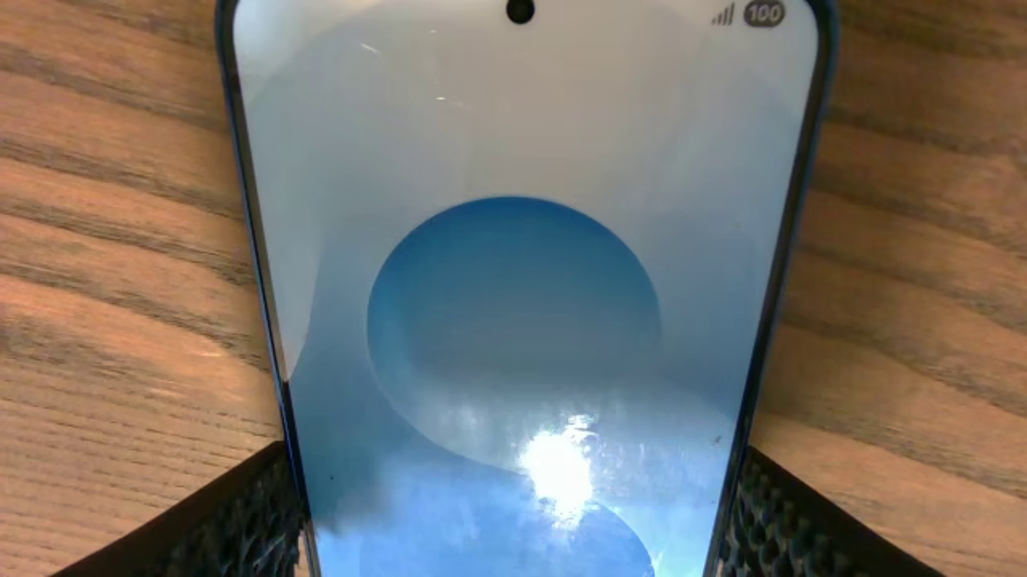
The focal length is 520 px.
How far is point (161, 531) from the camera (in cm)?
6.2
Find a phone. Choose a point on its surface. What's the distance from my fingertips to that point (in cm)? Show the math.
Where the fingertips would meet: at (511, 473), depth ≈ 9.5 cm
Phone: at (525, 161), depth ≈ 6.8 cm
Ahead = object depth − fingertip depth = 6.8 − 9.5 = -2.7 cm
Right of the fingertips ≈ 0.2 cm
Down from the fingertips ≈ -5.0 cm
Straight-line distance = √(ahead² + right² + down²) = √((-2.7)² + 0.2² + (-5.0)²) = 5.7 cm
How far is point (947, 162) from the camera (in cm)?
7.5
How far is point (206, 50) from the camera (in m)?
0.071
